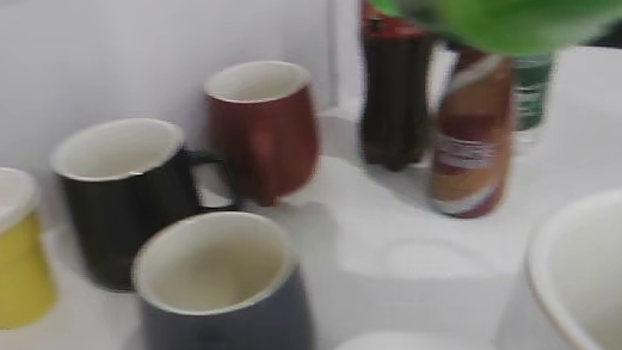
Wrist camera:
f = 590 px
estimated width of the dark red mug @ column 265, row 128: 3.4 inches.
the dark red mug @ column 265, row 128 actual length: 4.8 inches.
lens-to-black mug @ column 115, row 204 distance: 14.2 inches.
